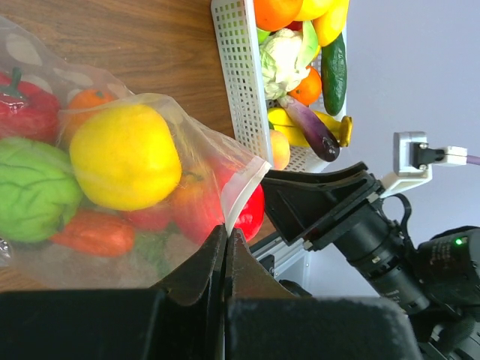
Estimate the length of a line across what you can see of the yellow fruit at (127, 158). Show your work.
True size ~ 8.2 cm
Edges: (76, 176), (174, 143)
Apparent size = sqrt((174 - 76)**2 + (176 - 143)**2) = 103 px
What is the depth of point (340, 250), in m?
0.298
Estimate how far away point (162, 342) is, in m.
0.039
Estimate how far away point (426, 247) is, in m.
0.260
